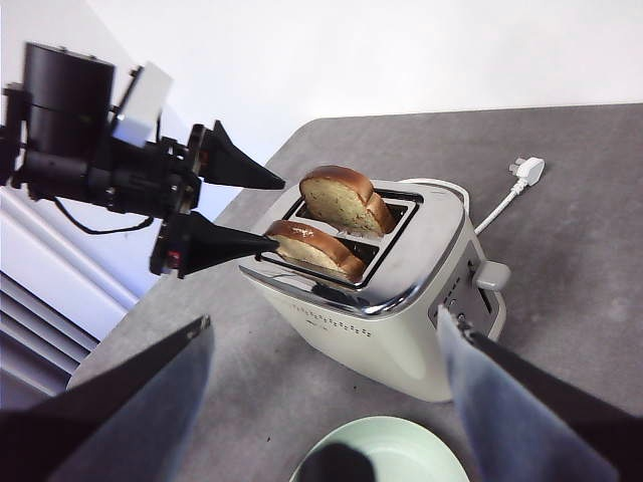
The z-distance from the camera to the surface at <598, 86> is 66.6 cm.
